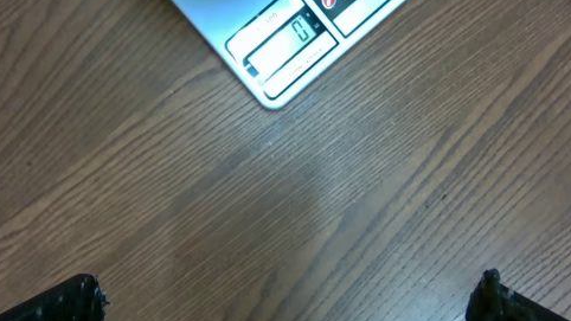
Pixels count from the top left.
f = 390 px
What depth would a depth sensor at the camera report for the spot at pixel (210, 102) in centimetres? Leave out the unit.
30

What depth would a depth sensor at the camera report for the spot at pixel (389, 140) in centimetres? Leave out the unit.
30

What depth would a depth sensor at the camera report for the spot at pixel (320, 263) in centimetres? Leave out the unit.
30

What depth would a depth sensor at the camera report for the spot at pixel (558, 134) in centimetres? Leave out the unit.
30

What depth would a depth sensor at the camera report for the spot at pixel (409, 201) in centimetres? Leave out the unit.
30

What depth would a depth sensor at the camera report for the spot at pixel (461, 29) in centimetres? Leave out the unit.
31

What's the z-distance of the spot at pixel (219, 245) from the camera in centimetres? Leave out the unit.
30

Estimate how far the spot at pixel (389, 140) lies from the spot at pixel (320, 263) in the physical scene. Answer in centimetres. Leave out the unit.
11

